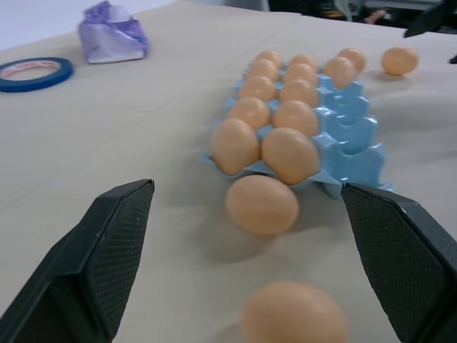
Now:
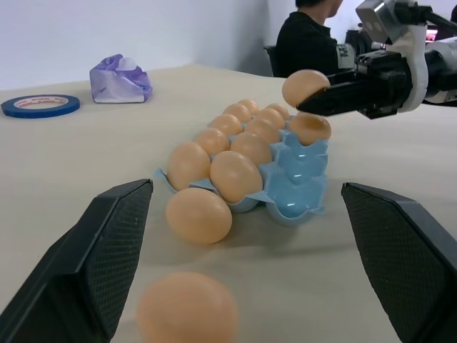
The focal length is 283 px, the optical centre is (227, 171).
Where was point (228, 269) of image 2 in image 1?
[304, 260]
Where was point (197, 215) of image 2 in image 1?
[264, 207]
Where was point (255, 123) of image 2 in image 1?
[292, 86]
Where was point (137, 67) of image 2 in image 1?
[130, 16]
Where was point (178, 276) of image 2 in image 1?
[279, 291]
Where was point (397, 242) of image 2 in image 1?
on the gripper
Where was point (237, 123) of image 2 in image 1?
[270, 86]
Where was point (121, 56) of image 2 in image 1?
[109, 4]
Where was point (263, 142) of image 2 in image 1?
[309, 110]
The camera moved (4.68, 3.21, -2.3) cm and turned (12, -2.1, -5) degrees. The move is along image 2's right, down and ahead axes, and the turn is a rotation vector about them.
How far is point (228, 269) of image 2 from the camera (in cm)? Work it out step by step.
In image 1: (304, 260)
Lens distortion: small
Corrected for the turn = (304, 260) rotated by (-12, 2.1, 5) degrees = (312, 340)
Parallax in x = 312 - 228 = 84 px
Pixels from centre = 312 - 227 = 85 px
Depth = (focal length · move right - pixels from centre · move ahead) / parallax = (283 · 4.68 - 85 · (-2.3)) / 84 = (1324.44 - (-195.5)) / 84 = 1519.94 / 84 = 18.1 cm
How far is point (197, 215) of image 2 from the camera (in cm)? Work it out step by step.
In image 1: (264, 207)
Lens distortion: small
Corrected for the turn = (264, 207) rotated by (-12, 2.1, 5) degrees = (271, 274)
Parallax in x = 271 - 197 = 74 px
Pixels from centre = 271 - 227 = 44 px
Depth = (focal length · move right - pixels from centre · move ahead) / parallax = (283 · 4.68 - 44 · (-2.3)) / 74 = (1324.44 - (-101.2)) / 74 = 1425.64 / 74 = 19.3 cm
